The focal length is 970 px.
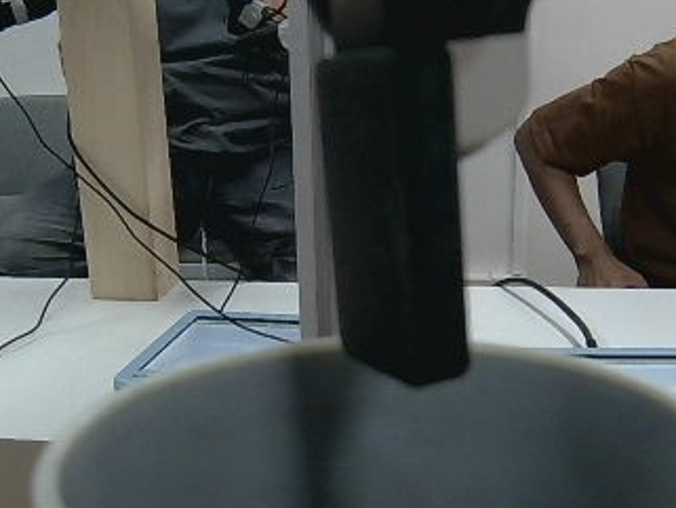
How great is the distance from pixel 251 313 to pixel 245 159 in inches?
18.21

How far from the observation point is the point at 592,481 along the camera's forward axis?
140 mm

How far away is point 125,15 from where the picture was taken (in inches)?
46.30

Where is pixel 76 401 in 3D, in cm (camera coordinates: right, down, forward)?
(-26.5, 14.9, 97.1)

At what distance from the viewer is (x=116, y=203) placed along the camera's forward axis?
1.242m

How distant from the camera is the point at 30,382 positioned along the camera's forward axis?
3.352 ft

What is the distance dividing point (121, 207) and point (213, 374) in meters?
1.132

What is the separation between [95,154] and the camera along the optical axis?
123.4 centimetres

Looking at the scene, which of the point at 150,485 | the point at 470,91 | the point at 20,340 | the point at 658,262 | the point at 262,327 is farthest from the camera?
the point at 658,262

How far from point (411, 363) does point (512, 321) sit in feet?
3.336

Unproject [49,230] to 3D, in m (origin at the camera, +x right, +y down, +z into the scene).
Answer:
(-0.435, -0.035, 1.460)

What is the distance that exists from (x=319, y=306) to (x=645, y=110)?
1118 mm

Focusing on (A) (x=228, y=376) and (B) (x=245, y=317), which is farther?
(B) (x=245, y=317)

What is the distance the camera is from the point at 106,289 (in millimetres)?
1284

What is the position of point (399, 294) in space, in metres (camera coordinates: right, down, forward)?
(0.009, 0.006, 0.152)

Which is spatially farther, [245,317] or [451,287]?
[245,317]

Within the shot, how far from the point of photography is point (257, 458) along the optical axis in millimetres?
148

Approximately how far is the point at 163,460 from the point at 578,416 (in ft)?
0.197

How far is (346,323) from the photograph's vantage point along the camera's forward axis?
162mm

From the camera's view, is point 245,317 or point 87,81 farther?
point 87,81

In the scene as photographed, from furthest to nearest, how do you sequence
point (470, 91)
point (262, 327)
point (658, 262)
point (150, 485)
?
point (658, 262) → point (262, 327) → point (470, 91) → point (150, 485)

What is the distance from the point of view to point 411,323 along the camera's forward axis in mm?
152

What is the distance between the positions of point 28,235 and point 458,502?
1.393 metres
